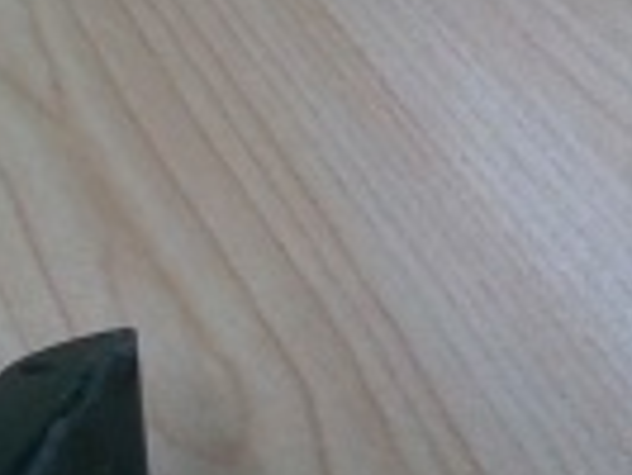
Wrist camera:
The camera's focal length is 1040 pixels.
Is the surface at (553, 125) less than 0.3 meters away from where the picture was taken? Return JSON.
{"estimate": true}

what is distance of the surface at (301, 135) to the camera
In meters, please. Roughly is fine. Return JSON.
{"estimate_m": 0.13}

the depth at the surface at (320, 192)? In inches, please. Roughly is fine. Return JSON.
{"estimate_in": 5}

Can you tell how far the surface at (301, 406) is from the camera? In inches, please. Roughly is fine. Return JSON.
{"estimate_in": 4}

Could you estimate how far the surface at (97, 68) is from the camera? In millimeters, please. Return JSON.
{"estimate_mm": 141}

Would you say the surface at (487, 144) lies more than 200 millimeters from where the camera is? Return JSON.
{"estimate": false}

